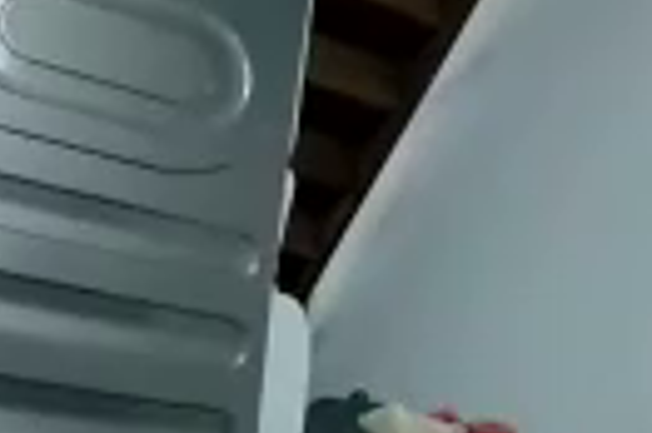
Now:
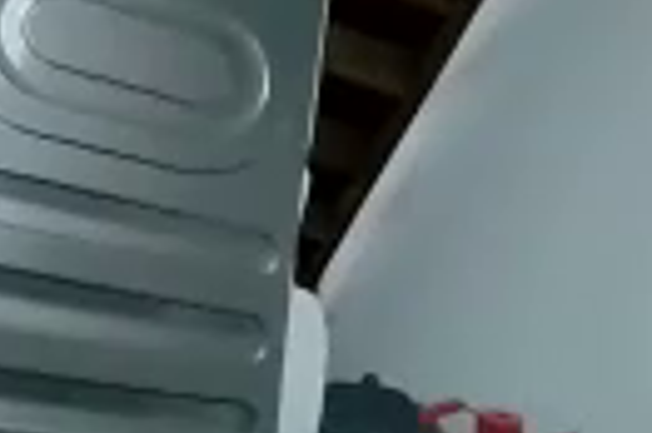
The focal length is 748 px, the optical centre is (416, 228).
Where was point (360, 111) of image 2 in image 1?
[349, 125]
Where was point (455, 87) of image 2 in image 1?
[445, 99]
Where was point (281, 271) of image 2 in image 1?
[261, 273]
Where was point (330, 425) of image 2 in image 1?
out of view
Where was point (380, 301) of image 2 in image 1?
[371, 317]
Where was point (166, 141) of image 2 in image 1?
[146, 140]
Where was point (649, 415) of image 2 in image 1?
[645, 427]
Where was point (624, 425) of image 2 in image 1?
out of view
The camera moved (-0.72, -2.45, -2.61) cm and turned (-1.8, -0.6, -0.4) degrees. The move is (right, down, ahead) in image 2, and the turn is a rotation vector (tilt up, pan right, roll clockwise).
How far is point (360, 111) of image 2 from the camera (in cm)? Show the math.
In image 1: (349, 125)
Lens distortion: small
With the camera's turn undone = (349, 125) rotated by (1.8, 0.6, 0.4) degrees = (357, 101)
Disparity in y = 101 − 111 = -10 px
Pixels from centre = 101 − 228 = -127 px
Depth = (focal length × move down − pixels from centre × move ahead) ÷ disparity = (748 × (-2.45) − (-127) × (-2.61)) ÷ (-10) = (-1832.6 − 331.47) ÷ (-10) = -2164.07 ÷ (-10) = 216.4 cm
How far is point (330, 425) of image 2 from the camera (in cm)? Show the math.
In image 1: out of view, so can't triangulate
Depth by eye ≈ 146.8 cm
